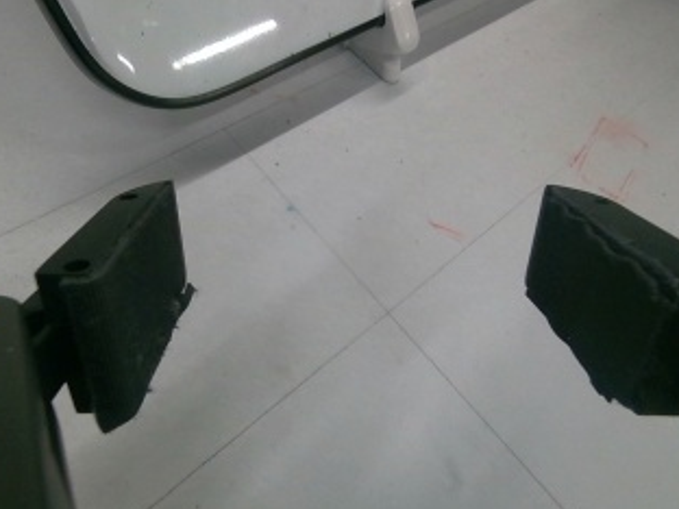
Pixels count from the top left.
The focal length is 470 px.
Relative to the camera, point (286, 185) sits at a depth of 17 cm.
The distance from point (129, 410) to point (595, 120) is 23 cm.
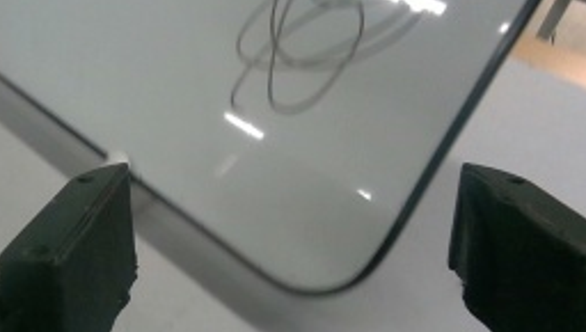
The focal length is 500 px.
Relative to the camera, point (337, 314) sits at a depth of 21 cm.
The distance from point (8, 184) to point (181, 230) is 9 cm.
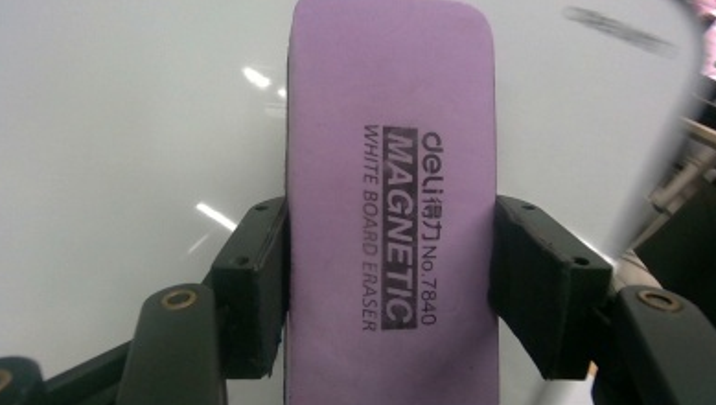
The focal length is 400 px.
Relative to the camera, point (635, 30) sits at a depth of 13 cm.
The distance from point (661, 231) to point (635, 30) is 196 cm.
